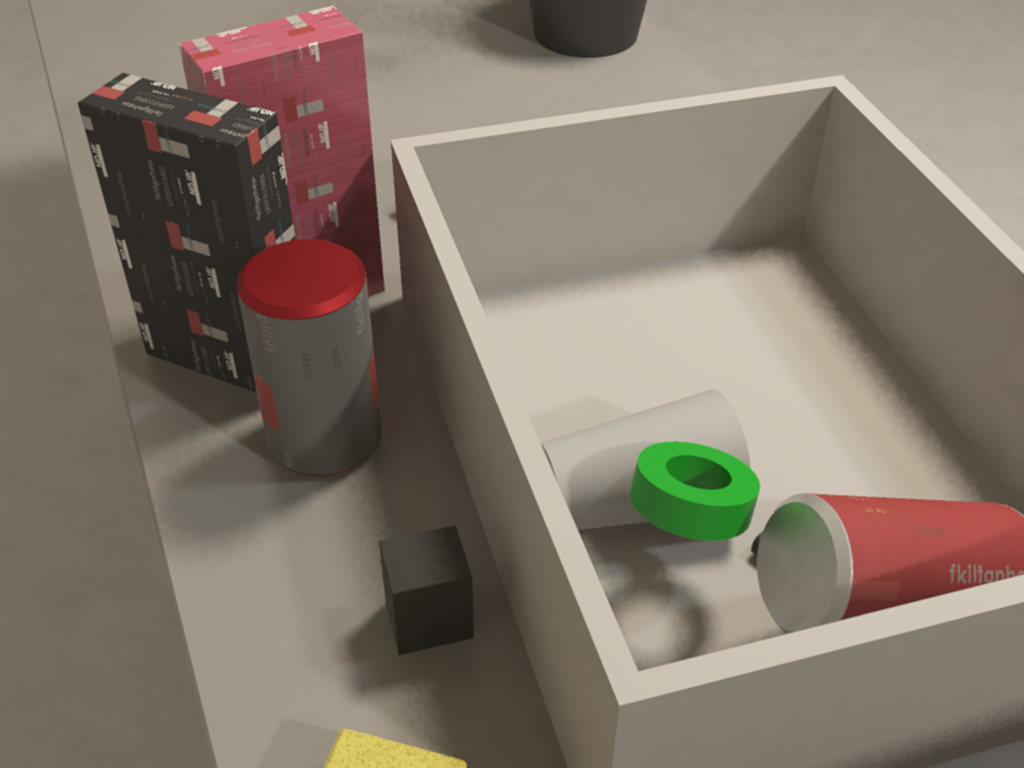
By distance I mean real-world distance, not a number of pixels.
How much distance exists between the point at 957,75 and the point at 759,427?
1922 mm

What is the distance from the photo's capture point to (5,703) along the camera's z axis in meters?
1.27

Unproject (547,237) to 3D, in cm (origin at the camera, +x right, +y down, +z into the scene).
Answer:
(2.3, -9.6, 76.5)

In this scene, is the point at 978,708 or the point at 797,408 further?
the point at 797,408

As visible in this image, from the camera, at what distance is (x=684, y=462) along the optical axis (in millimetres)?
570

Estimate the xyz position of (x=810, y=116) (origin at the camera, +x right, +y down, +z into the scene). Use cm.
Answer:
(19.5, -17.5, 76.0)

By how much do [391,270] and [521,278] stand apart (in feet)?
0.30

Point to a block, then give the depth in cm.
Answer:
(427, 589), 54.3 cm

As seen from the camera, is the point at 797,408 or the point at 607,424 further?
the point at 797,408

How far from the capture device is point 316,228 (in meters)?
0.72

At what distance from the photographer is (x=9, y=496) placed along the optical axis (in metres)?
1.50

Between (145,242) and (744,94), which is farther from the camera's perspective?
(744,94)

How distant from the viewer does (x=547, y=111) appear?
3.153 feet

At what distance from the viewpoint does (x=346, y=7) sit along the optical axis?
110.2 cm

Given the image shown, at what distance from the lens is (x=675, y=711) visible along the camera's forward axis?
42.9 cm

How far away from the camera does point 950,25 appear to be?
2499 millimetres

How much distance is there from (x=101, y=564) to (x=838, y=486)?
3.397 ft

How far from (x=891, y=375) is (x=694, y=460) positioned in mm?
213
